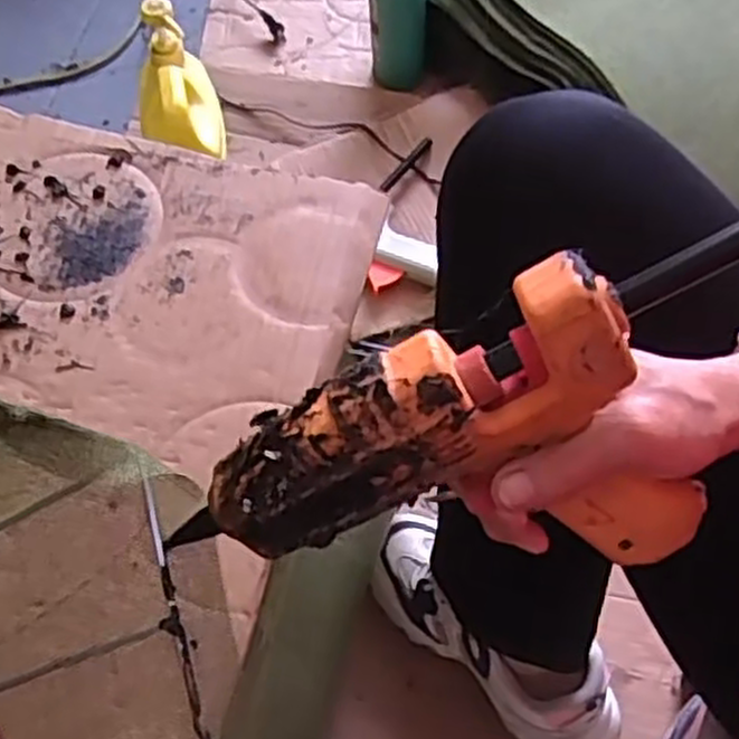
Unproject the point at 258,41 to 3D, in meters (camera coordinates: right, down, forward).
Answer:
(-0.142, -0.415, 1.157)

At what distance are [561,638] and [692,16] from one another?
0.65m

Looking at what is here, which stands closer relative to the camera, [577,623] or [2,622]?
[2,622]

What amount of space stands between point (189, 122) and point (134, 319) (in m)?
0.32

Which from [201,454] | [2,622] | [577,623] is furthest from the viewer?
[577,623]

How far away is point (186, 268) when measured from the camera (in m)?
0.55

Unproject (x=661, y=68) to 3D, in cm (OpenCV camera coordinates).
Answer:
(28.2, -28.8, 88.2)

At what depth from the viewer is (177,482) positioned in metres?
0.35

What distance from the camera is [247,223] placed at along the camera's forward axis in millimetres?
561

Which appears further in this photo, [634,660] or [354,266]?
[634,660]

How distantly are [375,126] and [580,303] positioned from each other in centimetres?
81.2

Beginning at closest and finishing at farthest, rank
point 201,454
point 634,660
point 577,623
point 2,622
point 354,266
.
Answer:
point 2,622, point 201,454, point 354,266, point 577,623, point 634,660

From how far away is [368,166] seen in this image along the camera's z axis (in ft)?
3.33

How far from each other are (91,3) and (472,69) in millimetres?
549

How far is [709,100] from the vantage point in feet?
2.86

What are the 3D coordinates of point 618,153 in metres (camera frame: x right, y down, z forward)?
(0.127, -0.108, 0.460)

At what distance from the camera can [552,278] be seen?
28.8 cm

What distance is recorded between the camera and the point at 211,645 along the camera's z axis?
433 mm

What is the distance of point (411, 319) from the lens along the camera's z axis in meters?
0.91

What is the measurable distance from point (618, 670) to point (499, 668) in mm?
150

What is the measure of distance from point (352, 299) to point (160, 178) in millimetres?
160

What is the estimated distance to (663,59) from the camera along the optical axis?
0.89 metres
